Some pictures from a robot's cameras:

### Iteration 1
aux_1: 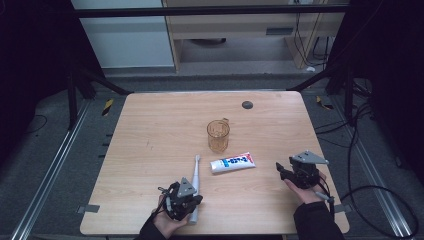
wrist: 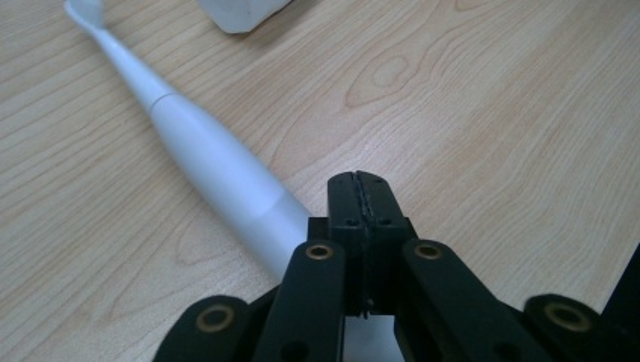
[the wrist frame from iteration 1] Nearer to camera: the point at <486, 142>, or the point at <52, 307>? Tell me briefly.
Looks like the point at <52, 307>.
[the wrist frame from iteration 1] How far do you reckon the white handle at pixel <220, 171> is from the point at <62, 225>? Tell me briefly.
It comes to 6.5cm.

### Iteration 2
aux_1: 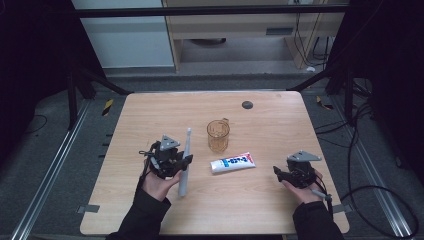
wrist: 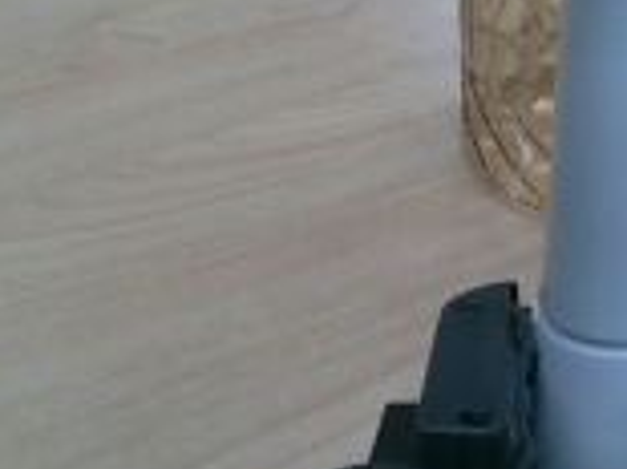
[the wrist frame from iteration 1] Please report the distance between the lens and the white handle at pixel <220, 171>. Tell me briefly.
I'd estimate 12.3cm.
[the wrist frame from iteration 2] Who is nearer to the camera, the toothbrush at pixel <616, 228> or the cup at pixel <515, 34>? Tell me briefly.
The toothbrush.
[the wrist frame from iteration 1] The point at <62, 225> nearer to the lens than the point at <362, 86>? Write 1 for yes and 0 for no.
1
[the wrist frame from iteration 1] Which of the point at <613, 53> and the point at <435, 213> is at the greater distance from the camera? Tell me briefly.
My answer is the point at <613, 53>.
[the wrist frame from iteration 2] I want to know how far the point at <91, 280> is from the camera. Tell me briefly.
Around 27.1cm.
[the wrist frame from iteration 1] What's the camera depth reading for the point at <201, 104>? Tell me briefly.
Somewhere near 15.1cm.
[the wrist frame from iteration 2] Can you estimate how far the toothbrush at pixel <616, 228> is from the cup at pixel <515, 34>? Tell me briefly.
Roughly 14.2cm.
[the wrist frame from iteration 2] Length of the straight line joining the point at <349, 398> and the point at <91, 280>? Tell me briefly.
They're about 8.3cm apart.
